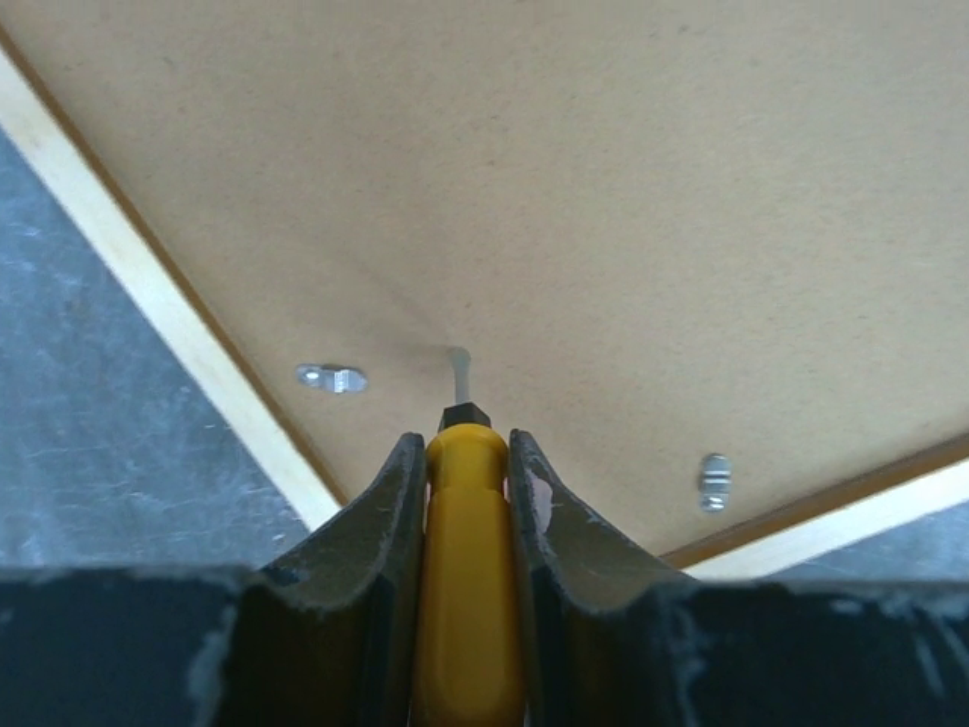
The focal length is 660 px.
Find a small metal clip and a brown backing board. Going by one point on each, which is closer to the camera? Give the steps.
Small metal clip: at (341, 379), depth ≈ 21.5 cm
Brown backing board: at (742, 220), depth ≈ 18.7 cm
Compare the depths: 18.7 < 21.5
Closer to the camera: brown backing board
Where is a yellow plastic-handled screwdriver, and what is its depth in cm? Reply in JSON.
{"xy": [470, 688], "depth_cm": 8.2}
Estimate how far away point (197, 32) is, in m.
0.178
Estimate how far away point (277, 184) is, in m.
0.192
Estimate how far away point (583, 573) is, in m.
0.074
